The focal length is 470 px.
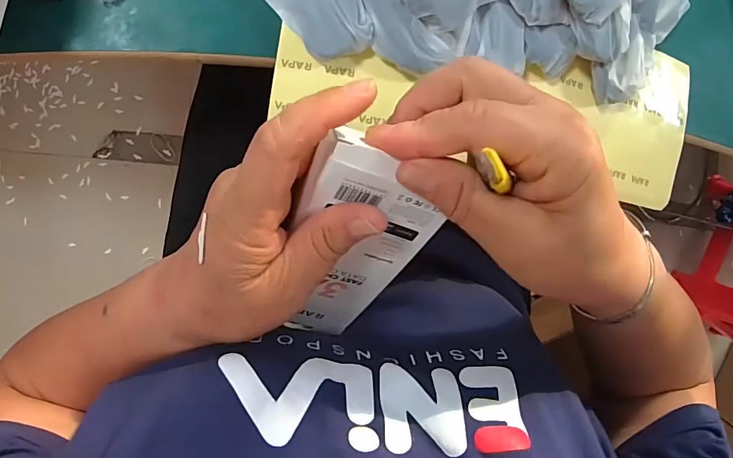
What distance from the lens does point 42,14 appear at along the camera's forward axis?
0.815 feet

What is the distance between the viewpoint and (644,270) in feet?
0.633

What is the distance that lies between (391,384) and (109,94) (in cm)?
102.1

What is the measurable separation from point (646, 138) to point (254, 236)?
0.983 feet

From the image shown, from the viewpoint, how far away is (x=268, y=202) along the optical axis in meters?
0.177

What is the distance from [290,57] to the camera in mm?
274

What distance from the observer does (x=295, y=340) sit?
230mm

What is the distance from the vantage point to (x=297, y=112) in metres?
0.166

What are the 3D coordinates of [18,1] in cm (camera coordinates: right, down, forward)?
(-24.8, -16.9, 24.1)

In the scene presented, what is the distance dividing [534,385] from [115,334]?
226mm

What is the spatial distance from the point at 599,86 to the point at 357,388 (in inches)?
9.56

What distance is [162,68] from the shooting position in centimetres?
93.5

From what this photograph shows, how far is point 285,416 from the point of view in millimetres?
188

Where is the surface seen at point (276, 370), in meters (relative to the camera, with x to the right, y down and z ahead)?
(-0.039, 0.066, 0.206)

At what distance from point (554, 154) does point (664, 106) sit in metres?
0.236

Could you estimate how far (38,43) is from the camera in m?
0.259

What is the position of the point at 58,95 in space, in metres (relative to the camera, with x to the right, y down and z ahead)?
(-0.736, -0.326, 0.920)
